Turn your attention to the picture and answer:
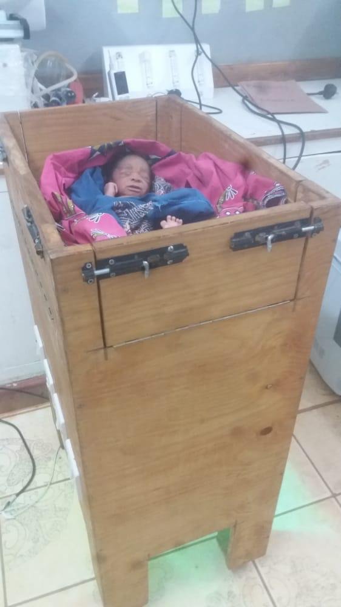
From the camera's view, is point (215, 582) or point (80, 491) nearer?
point (80, 491)

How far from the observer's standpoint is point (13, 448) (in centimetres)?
133

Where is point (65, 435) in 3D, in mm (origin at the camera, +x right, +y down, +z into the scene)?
(-200, 252, 940)

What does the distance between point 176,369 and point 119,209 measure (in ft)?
1.01

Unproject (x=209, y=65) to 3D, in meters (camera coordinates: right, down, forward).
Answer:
(0.12, -0.72, 1.48)

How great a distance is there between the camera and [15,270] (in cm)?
124

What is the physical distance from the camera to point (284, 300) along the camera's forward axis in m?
0.67

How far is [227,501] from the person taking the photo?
2.94 ft

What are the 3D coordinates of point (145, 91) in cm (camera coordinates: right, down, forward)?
(-7, -60, 139)

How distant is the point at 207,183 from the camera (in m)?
0.87

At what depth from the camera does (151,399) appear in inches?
26.7

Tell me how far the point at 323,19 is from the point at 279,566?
1.63m

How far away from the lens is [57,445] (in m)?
1.34

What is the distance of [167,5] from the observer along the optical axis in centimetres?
143

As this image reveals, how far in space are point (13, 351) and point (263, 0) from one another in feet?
4.27

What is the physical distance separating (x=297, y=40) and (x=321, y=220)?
4.29 feet

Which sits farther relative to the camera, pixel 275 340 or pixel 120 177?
pixel 120 177

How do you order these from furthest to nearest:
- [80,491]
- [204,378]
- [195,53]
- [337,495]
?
[195,53] > [337,495] > [80,491] > [204,378]

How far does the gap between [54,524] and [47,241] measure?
2.86ft

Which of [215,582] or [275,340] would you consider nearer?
[275,340]

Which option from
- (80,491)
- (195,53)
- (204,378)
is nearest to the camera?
(204,378)

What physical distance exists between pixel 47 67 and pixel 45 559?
3.97 ft

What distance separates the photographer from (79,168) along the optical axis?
3.07 ft
